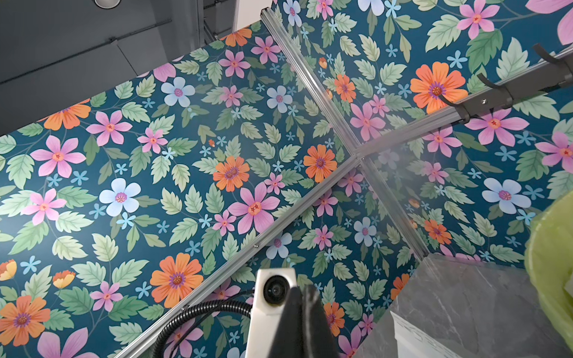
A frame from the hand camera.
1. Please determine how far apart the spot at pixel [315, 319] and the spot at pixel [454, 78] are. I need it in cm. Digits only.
56.1
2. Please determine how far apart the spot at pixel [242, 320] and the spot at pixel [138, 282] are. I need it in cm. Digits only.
26.8
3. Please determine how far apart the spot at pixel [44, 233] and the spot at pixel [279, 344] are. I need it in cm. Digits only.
75.5
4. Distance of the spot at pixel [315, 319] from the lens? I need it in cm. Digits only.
7.8
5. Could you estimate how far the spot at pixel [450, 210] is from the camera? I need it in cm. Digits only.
69.1
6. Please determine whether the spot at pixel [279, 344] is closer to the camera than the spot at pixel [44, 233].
Yep
